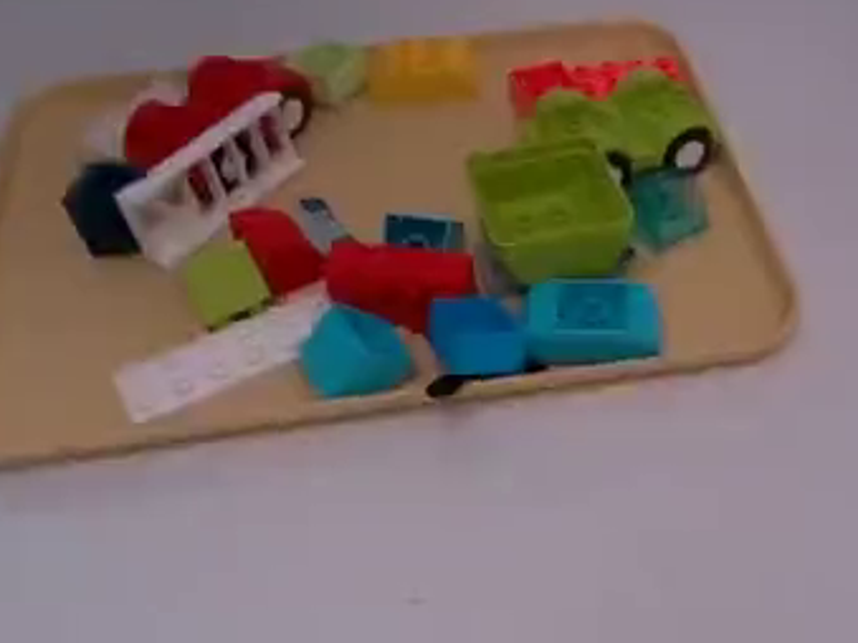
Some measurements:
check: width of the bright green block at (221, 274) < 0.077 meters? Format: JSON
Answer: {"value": true}
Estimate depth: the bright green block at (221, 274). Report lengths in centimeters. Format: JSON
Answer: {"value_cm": 44.2}
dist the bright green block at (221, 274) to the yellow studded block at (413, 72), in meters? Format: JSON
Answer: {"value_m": 0.179}
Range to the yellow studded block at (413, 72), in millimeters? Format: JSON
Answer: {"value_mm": 551}
